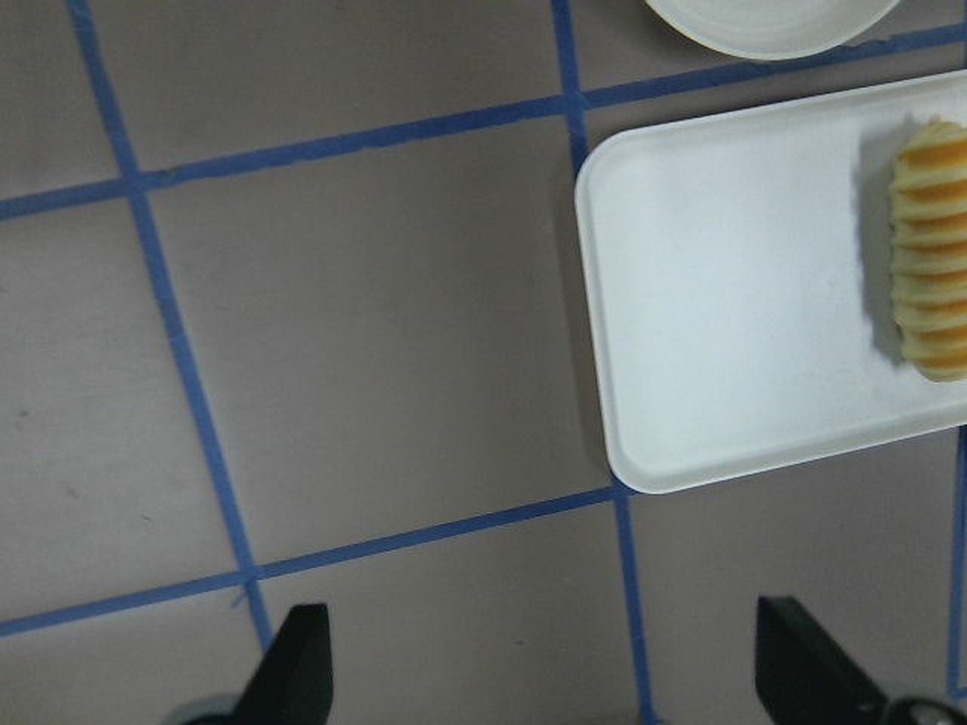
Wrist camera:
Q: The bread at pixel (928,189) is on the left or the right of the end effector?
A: Right.
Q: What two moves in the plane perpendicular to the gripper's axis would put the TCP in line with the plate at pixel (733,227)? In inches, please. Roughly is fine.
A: It's 5 inches right and 5 inches up.
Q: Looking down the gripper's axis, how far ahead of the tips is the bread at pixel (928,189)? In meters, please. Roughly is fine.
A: 0.24 meters along the approach axis.
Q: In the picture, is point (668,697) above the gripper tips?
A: No.
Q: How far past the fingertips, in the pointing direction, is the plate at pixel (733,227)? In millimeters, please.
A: 264 millimeters.
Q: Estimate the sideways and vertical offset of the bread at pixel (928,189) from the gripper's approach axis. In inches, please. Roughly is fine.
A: You'd move 9 inches right and 5 inches up.
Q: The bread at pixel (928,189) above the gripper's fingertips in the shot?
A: Yes.
